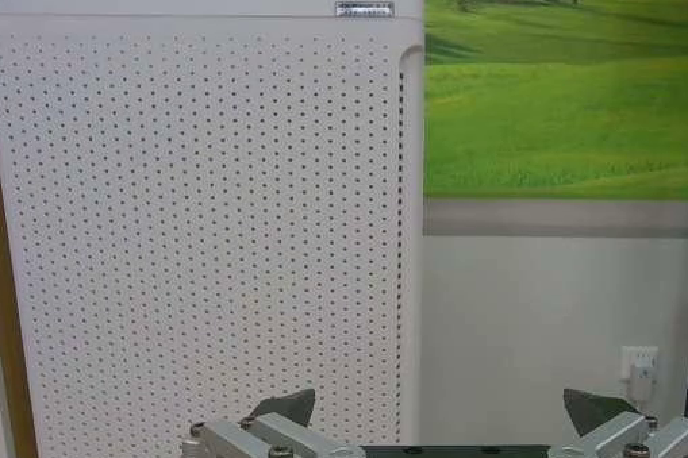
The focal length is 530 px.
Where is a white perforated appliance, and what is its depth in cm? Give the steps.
Pixel: (208, 270)
Edge pixels: (15, 286), (419, 286)
Size in the image = 419 - 15 = 404 px
Real size ~ 54.6 cm
Depth = focal length * real size / size in the image = 530 * 54.6 / 404 = 71.6 cm
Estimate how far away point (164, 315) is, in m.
0.716
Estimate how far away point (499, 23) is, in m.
1.106
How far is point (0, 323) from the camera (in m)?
0.766
